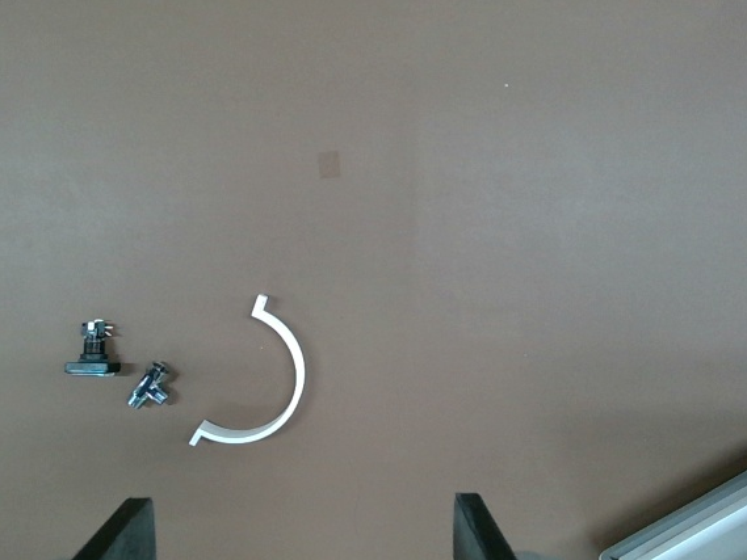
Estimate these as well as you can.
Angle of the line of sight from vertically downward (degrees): 3 deg
